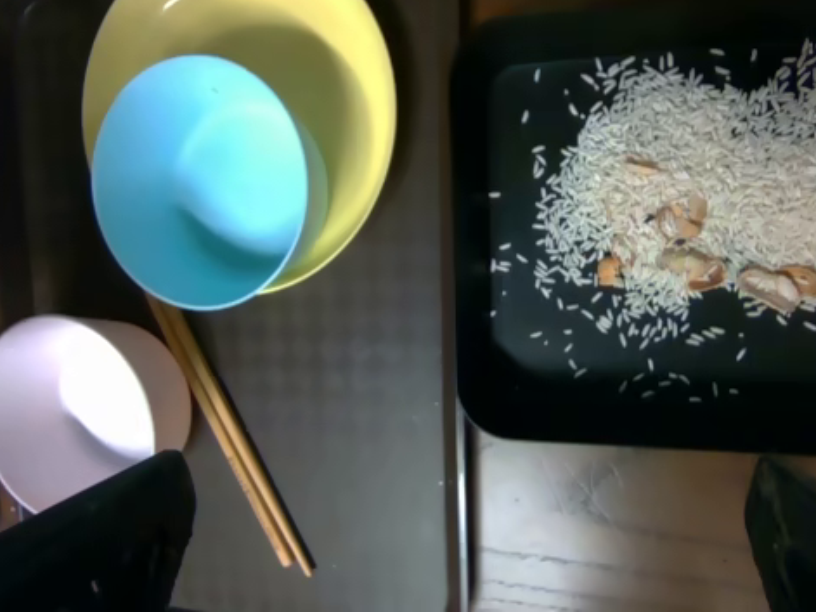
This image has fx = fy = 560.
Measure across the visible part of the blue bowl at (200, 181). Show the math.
Actual size ≈ 11.9 cm
Opposite edges: (199, 56), (199, 309)
Size in pixels = 309 − 56 = 253 px
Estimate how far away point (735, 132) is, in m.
0.253
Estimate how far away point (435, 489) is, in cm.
30.9
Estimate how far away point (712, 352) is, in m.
0.268
